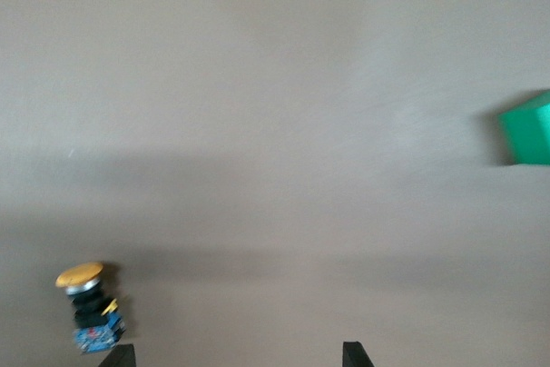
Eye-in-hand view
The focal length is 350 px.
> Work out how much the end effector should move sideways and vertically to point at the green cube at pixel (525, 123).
right 8.6 in; up 4.8 in
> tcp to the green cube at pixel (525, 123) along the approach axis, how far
4.8 in
